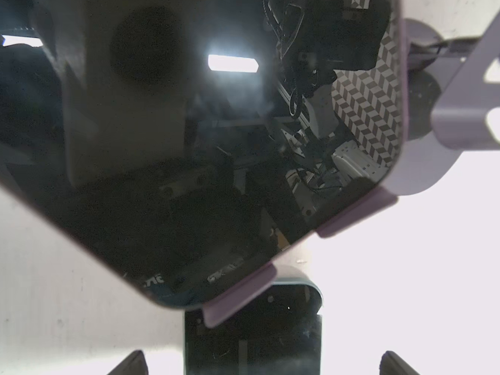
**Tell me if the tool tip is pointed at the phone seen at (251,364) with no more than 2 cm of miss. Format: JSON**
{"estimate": false}

